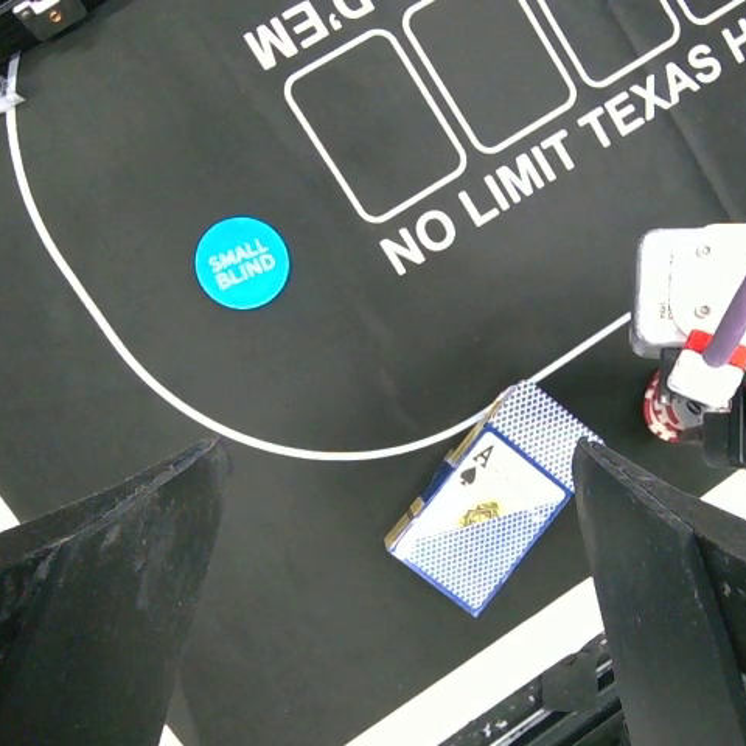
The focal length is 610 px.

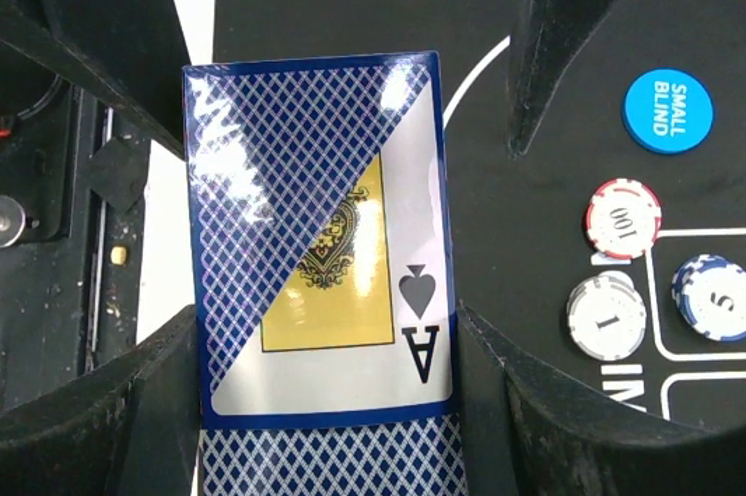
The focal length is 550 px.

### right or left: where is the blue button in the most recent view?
Right

